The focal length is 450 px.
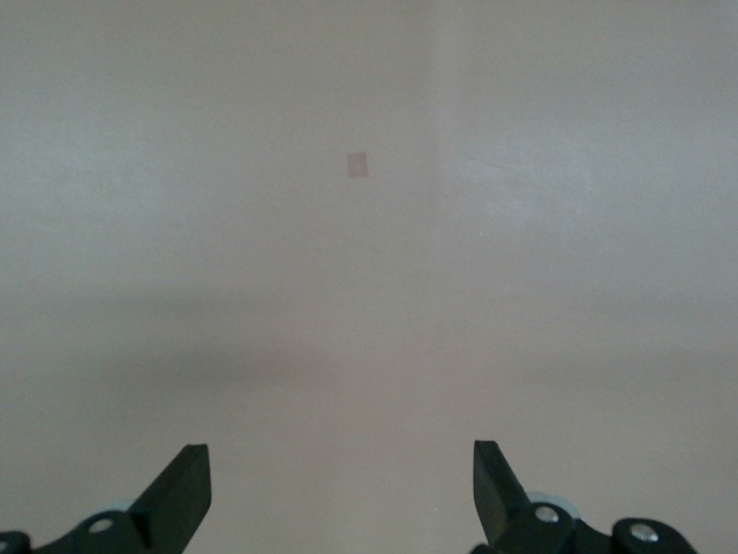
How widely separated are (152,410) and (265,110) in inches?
16.04

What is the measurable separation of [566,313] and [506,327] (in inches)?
3.17

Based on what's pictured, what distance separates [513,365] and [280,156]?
1.305 ft

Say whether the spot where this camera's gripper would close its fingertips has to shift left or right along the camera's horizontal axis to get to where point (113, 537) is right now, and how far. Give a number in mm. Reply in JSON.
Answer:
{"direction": "left", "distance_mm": 48}

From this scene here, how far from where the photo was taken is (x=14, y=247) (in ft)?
1.787

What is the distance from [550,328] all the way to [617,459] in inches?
8.43

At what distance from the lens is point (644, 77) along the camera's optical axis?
21.31 inches

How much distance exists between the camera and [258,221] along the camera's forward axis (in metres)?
0.550

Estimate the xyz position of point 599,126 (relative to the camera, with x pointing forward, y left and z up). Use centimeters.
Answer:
(54.8, -28.0, 19.2)

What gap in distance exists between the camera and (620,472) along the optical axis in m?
0.613

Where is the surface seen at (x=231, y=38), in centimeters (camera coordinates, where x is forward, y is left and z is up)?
(52.0, 16.6, 28.5)

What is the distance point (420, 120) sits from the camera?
1.771ft

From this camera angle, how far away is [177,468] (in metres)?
0.132

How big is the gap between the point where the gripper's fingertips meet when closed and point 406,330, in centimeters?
41.4

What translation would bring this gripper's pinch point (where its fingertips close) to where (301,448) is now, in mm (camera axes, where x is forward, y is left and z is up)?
(428, 84, -159)

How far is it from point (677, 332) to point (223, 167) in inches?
24.50

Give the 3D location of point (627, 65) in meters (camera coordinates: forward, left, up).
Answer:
(0.539, -0.311, 0.264)

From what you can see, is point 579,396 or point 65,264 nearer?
point 65,264

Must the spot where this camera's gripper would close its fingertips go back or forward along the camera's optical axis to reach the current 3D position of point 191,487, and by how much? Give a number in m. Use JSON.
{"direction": "back", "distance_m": 0.028}

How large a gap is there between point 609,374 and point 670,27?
436 mm

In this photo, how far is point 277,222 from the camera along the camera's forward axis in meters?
0.551

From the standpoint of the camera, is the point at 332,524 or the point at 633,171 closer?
the point at 633,171

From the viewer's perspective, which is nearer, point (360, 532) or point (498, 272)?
point (498, 272)

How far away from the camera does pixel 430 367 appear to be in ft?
1.912

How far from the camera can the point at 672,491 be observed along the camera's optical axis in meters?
0.619
